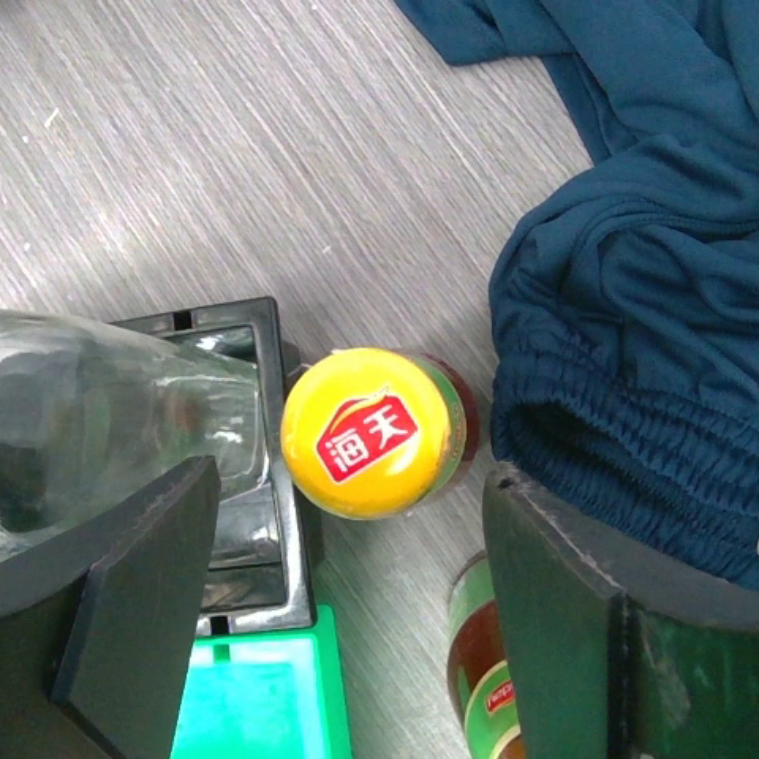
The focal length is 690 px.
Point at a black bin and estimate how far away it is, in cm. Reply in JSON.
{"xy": [242, 323], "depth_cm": 24.9}
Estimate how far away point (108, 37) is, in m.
0.35
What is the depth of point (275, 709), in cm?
24.0
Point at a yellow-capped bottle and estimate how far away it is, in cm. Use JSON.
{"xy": [367, 429], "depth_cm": 12.9}
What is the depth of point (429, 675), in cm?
31.0
